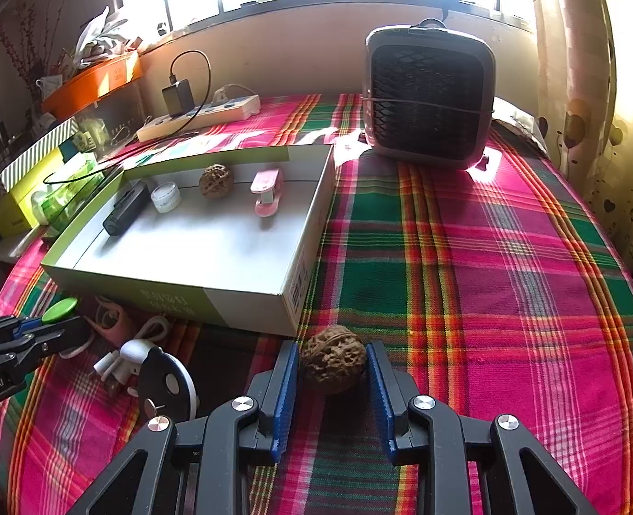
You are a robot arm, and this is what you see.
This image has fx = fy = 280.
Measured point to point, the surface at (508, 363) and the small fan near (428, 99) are 20.1 centimeters apart.
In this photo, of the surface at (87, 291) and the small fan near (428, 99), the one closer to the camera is the surface at (87, 291).
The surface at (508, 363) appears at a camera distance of 11.1 centimeters.
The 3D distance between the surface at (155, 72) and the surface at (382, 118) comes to 62.4 centimeters.
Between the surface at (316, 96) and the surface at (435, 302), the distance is 46.0 centimeters.
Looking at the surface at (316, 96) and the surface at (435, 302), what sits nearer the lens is the surface at (435, 302).
